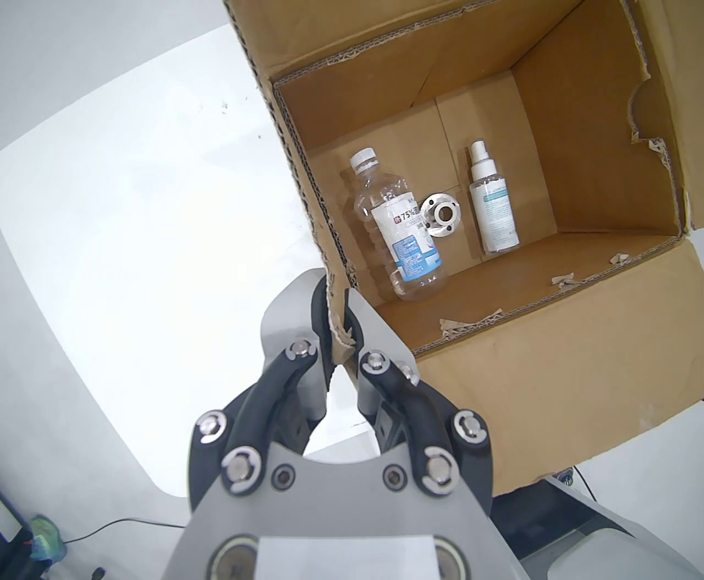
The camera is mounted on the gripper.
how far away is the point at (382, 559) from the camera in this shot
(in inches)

1.8 in

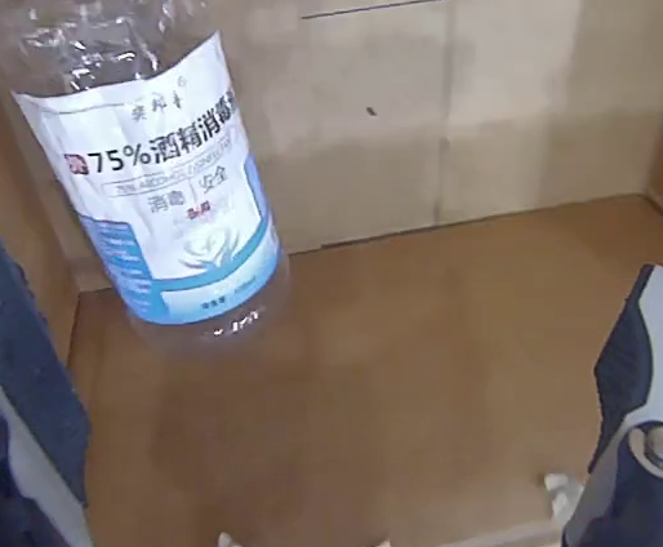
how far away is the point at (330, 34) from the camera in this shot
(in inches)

9.4 in

